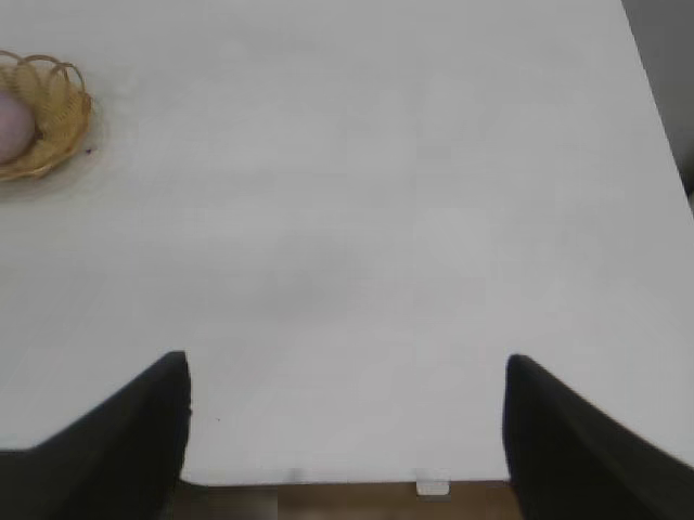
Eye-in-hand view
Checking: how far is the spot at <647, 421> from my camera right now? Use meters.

0.352 m.

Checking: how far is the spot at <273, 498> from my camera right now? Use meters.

0.329 m.

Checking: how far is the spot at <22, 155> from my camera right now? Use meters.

0.423 m.

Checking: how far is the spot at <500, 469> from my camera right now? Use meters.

0.338 m.

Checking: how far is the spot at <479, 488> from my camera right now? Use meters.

0.334 m.

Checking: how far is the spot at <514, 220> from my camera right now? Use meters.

0.418 m.

